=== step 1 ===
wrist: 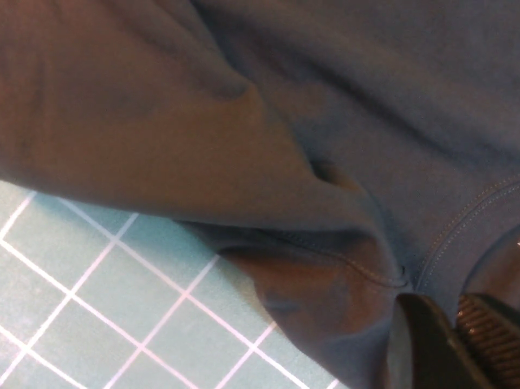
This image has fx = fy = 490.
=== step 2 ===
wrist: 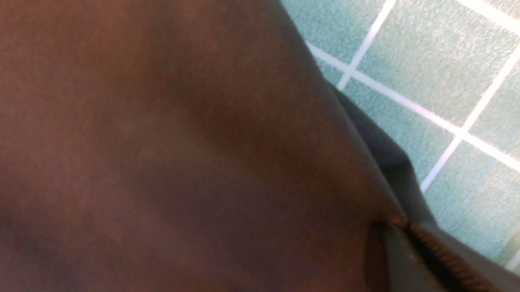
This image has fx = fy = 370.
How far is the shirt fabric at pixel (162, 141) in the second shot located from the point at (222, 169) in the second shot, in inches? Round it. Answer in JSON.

{"value_in": 1}

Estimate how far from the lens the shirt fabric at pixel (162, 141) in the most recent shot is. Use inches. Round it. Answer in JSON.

{"value_in": 5}

